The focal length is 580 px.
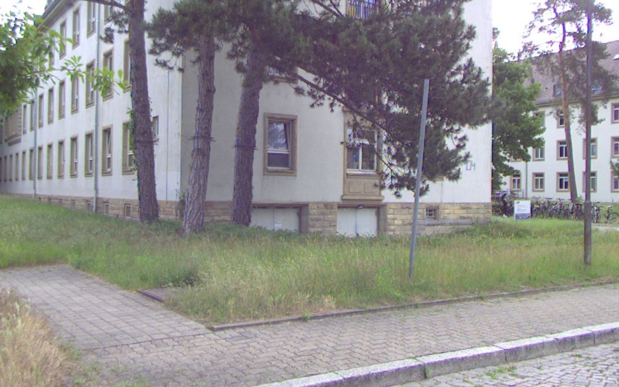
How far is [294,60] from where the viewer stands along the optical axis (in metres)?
11.2

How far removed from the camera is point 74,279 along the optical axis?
8.42 metres

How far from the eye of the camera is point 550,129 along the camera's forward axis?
71.0m

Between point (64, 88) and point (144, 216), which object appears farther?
point (64, 88)

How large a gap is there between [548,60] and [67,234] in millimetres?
57288

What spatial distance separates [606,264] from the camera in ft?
35.8

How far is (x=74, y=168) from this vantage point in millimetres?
30468

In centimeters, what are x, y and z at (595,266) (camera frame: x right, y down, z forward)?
(486, 121, 1069)

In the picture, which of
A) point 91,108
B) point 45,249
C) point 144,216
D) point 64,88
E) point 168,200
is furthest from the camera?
point 64,88

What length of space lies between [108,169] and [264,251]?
1793 centimetres

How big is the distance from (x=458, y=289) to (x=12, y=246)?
305 inches

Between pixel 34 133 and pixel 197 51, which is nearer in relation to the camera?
pixel 197 51

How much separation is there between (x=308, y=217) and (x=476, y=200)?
10230mm

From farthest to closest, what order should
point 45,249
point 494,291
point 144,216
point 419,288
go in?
point 144,216 > point 45,249 > point 494,291 > point 419,288

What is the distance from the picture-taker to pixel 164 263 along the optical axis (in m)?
8.28

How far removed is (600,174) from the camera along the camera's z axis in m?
66.6

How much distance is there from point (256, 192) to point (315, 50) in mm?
10506

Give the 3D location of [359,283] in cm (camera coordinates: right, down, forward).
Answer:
(62, 113, 776)

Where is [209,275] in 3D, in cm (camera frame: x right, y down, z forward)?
(-126, 99, 722)

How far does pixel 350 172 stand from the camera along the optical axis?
24584mm

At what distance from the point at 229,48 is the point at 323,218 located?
13.5 metres

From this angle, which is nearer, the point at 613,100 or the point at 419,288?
the point at 419,288

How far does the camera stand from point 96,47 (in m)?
27.3
